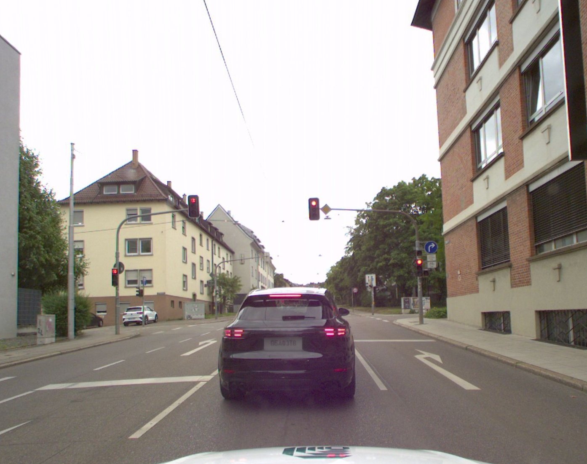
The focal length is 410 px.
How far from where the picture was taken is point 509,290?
12999 mm

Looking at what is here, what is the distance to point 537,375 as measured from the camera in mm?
7076

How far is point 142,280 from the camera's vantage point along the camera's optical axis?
31.2 meters

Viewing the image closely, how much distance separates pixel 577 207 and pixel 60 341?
18.2m

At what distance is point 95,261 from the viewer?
38486 mm

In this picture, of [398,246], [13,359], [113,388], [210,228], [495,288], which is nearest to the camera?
[113,388]

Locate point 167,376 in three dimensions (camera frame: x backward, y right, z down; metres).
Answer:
(-7.91, -2.50, 2.83)

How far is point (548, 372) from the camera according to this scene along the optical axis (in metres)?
6.93

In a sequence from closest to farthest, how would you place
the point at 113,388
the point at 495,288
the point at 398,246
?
the point at 113,388
the point at 495,288
the point at 398,246

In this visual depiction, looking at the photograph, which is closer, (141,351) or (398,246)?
(141,351)

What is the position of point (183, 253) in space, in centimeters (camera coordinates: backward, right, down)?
(-4324, -1143, 233)

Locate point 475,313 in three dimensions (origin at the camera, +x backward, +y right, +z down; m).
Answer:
(-15.80, 7.30, 3.23)

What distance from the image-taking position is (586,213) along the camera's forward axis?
31.4 feet

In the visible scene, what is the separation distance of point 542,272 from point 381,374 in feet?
21.9

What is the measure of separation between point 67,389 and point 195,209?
523 inches

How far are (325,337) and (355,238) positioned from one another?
49773 millimetres

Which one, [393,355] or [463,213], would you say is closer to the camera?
[393,355]

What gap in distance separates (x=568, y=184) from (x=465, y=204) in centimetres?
673

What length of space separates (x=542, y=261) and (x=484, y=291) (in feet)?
13.4

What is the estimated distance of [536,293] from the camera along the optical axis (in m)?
11.4

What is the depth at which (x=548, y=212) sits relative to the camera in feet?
37.1

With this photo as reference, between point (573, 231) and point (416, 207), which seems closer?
point (573, 231)

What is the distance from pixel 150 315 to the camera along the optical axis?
112 feet
